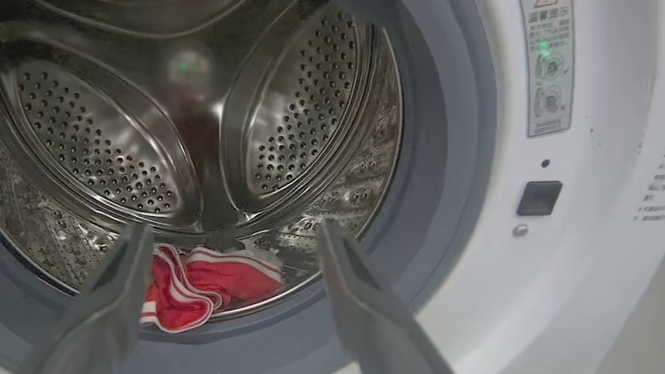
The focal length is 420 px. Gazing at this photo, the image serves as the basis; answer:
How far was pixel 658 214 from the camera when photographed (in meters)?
0.286

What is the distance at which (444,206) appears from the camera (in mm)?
263

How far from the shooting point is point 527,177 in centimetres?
27.1

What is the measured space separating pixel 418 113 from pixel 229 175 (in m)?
0.404

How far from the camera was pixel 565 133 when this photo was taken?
0.264m

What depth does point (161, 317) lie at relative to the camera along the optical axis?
32.3 cm

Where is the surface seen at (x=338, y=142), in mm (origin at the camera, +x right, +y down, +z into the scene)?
(7, -64, 645)

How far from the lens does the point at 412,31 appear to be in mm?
231

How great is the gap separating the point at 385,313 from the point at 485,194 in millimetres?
209

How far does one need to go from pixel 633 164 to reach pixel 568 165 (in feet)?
0.098

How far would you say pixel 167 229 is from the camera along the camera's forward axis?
63.5 cm

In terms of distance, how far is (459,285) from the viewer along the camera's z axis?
300mm

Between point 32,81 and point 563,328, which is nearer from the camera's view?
point 563,328

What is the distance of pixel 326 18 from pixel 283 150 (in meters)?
0.189

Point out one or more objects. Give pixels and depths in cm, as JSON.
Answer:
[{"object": "clothes", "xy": [203, 287], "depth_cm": 36.1}]

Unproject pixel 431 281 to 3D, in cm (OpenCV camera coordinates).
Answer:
(6.2, 6.2, 28.7)

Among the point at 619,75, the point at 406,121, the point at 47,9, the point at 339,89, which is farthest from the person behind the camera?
the point at 339,89
